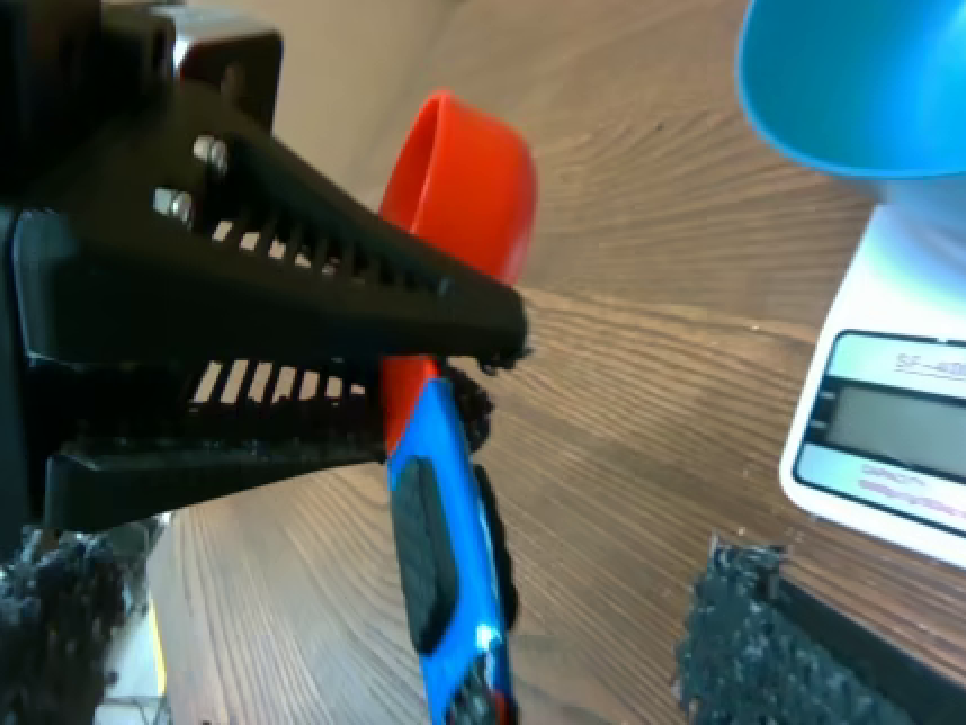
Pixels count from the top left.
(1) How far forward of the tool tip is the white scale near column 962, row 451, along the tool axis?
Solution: Around 10.3 cm.
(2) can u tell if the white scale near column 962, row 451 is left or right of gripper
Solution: Right.
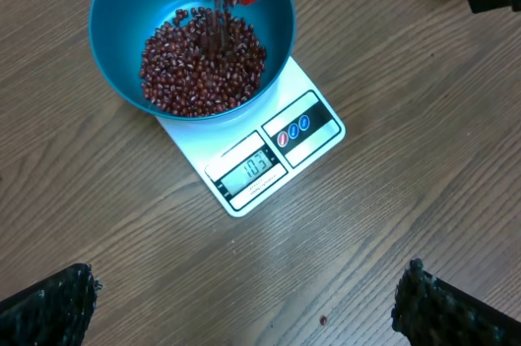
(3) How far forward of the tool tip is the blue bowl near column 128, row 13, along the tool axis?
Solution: Around 25.9 cm.
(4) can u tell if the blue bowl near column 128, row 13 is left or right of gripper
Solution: Left.
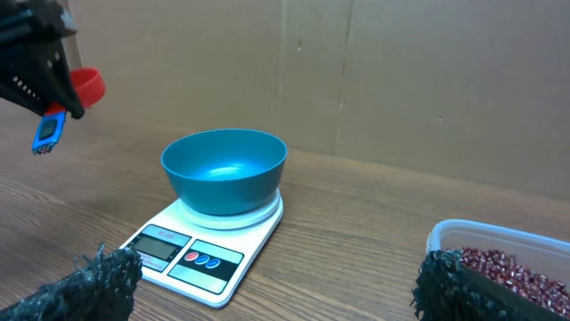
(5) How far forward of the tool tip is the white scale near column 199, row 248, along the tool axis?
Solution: Around 19.4 cm.
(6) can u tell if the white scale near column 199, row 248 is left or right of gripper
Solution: Left.
